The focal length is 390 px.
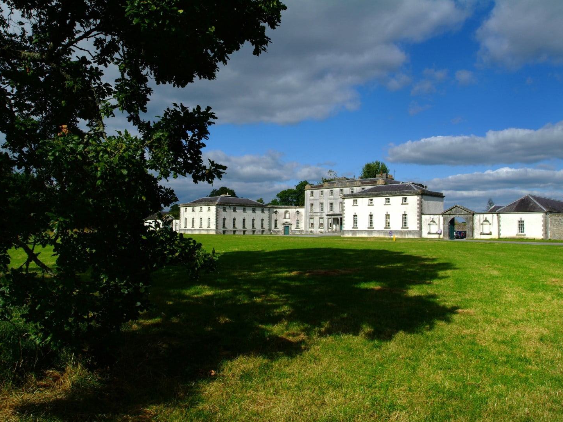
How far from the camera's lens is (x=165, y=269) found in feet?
51.2

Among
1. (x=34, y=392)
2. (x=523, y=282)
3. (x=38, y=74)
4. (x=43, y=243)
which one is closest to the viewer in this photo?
(x=43, y=243)

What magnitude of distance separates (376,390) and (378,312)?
3806 mm

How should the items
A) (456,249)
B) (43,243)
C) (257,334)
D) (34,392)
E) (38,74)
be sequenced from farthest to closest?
(456,249)
(257,334)
(38,74)
(34,392)
(43,243)

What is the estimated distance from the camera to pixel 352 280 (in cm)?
1276

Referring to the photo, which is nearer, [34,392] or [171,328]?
[34,392]

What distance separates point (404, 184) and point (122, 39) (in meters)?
55.9

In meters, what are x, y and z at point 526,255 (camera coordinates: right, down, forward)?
(14.15, 2.57, 22.12)

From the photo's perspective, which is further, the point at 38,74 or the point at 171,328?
the point at 171,328

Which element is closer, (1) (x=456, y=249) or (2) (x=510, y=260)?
(2) (x=510, y=260)

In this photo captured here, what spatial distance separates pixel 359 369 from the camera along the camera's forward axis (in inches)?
224

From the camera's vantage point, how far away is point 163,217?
4992mm

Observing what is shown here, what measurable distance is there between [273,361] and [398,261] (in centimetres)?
1421

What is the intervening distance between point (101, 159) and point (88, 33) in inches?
150

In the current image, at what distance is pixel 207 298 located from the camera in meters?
9.94

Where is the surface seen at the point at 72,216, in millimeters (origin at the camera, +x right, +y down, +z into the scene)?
(-2011, 52, 3809)

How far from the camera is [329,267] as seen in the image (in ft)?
53.0

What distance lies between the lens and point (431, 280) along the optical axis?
1307 cm

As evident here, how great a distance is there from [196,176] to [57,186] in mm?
1643

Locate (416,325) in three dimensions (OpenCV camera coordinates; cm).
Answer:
(275, 233, 786)

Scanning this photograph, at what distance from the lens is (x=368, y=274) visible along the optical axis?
14.1 metres

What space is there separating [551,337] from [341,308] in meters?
4.10

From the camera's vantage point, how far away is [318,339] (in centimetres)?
697
